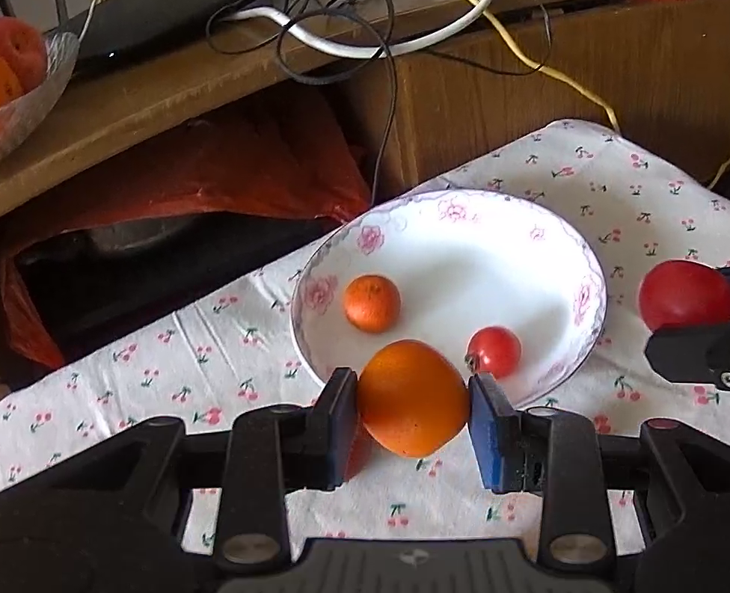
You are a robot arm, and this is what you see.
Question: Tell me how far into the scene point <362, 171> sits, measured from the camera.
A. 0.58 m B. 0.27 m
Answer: A.

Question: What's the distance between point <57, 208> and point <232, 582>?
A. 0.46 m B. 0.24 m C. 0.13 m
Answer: A.

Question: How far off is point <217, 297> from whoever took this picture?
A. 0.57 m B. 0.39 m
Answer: B.

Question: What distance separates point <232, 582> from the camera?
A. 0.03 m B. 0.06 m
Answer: B.

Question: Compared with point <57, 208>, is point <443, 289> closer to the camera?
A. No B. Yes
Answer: B.

